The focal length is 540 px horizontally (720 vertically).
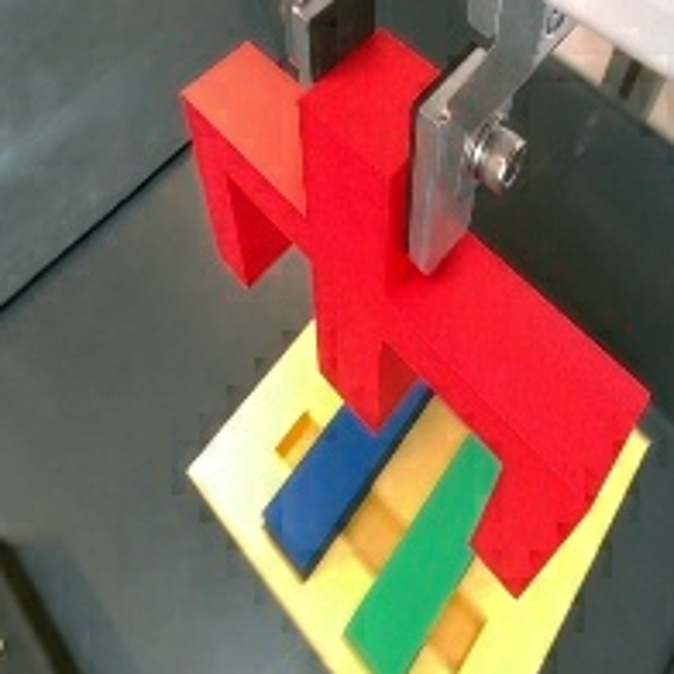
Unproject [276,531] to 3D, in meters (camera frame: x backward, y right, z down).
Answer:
(-0.331, -0.036, 0.088)

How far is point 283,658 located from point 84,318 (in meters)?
0.279

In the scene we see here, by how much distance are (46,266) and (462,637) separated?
16.74 inches

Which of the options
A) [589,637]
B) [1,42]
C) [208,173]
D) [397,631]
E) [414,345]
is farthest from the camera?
[1,42]

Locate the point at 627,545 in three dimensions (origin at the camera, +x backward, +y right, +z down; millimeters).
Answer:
(-403, 220, 118)

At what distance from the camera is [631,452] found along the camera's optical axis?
372 millimetres

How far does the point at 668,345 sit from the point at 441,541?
0.748 ft

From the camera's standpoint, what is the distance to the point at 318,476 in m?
0.344

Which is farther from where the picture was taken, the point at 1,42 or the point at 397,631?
the point at 1,42

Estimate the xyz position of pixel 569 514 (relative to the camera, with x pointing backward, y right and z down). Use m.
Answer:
(-0.125, 0.054, 0.031)

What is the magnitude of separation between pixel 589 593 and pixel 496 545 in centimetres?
28.0

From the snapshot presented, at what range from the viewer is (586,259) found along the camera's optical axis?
432 millimetres

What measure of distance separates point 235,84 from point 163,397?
1.029 ft

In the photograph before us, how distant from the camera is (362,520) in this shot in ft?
1.253

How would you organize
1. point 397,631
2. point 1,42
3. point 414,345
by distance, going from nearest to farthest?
point 414,345 → point 397,631 → point 1,42

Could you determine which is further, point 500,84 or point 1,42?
point 1,42

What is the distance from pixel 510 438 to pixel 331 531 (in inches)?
8.82

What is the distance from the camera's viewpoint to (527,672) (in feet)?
1.065

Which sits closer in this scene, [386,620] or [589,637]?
[386,620]

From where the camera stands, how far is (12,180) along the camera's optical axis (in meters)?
0.479

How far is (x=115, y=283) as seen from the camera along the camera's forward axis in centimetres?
49.4

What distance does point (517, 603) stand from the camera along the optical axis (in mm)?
339

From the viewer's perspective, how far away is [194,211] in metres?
0.523
